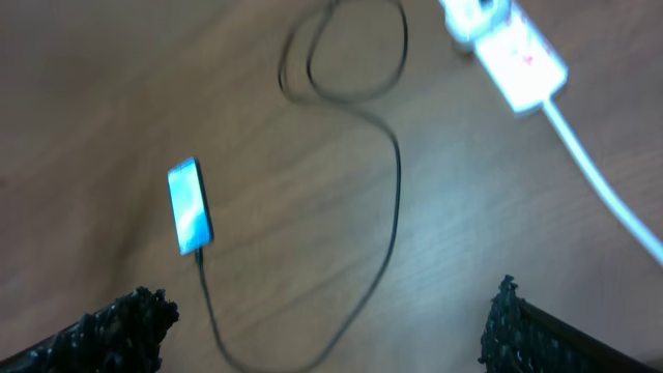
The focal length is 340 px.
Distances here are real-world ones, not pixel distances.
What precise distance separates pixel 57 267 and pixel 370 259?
2.393 ft

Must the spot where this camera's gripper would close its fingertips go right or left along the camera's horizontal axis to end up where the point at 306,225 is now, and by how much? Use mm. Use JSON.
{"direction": "left", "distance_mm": 33}

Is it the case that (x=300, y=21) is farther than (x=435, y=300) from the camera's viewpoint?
Yes

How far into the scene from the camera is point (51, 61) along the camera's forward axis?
655 millimetres

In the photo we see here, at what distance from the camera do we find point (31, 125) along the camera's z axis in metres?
0.781

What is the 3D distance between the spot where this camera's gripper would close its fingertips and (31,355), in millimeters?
63

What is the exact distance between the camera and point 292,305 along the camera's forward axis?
484mm

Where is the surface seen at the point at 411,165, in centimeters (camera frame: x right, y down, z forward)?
(11.1, -2.6, 44.9)

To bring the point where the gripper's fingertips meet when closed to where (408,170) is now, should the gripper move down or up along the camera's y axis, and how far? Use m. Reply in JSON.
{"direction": "up", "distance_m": 0.054}

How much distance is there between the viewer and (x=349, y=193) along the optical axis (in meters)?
0.480

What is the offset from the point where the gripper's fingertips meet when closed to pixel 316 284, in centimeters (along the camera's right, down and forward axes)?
(-1.7, 10.6, 38.1)

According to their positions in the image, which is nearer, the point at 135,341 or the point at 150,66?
the point at 135,341

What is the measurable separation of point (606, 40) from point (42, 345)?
52.5cm

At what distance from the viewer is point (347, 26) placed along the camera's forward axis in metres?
0.536

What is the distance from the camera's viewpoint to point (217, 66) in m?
0.648

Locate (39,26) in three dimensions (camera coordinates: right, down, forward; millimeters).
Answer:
(-512, -281, 592)

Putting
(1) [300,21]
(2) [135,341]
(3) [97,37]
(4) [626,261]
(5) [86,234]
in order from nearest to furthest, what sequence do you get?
(2) [135,341]
(4) [626,261]
(1) [300,21]
(3) [97,37]
(5) [86,234]

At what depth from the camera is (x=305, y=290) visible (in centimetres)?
48.1

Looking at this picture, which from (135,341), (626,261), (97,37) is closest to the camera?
(135,341)

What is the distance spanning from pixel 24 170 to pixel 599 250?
4.035ft

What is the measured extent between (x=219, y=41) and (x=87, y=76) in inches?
11.99

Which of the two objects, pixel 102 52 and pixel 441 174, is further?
pixel 102 52

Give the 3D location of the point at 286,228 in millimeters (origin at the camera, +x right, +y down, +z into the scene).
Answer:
(-64, 66, 512)

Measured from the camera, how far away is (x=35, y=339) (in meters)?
0.728

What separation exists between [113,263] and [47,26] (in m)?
0.452

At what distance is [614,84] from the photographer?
369mm

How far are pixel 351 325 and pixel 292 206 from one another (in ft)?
0.621
